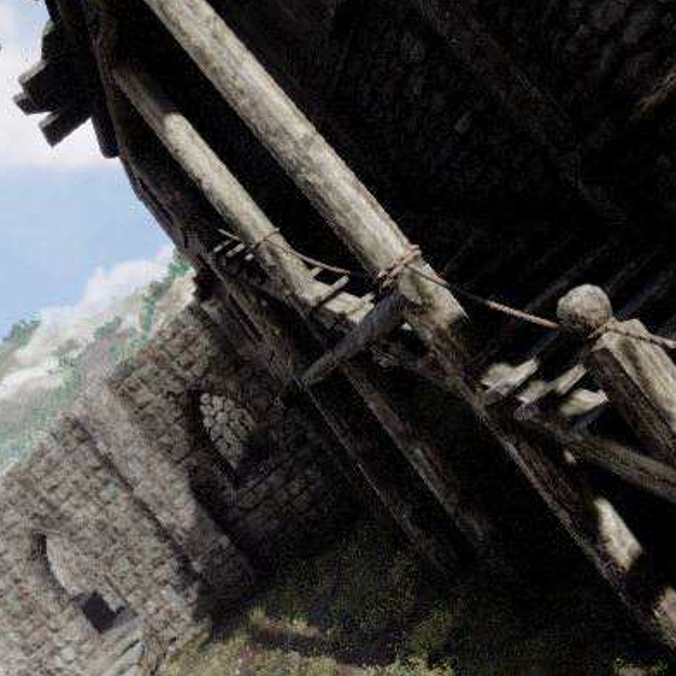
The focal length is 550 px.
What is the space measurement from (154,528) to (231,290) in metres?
10.0

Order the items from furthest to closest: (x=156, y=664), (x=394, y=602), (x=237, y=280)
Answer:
(x=156, y=664)
(x=394, y=602)
(x=237, y=280)

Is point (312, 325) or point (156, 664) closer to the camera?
point (312, 325)

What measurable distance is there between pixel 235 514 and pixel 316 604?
4.17 meters

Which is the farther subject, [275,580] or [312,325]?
[275,580]

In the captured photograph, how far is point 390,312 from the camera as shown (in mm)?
4887

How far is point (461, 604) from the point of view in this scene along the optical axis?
7.67 meters

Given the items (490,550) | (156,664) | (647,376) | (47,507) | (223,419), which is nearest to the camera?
(647,376)

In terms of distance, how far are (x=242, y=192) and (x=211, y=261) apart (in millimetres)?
2369

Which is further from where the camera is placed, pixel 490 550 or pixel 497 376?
pixel 490 550

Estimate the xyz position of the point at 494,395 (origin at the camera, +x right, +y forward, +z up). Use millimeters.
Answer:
(1175, 4216, -438)

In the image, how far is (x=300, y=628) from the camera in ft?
39.0

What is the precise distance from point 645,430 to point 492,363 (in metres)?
1.42

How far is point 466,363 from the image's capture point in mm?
4501

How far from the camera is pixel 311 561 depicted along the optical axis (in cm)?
1465

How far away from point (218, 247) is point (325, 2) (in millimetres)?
3650

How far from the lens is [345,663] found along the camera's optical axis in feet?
31.0

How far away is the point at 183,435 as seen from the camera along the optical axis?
51.8ft

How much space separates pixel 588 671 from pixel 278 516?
11312 mm

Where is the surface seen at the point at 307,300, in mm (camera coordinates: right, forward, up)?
(-376, 6687, 449)

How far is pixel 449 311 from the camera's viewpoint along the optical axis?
15.0 ft

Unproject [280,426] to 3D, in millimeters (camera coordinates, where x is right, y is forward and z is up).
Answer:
(-1643, 15442, -2494)

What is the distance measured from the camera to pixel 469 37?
5215 mm
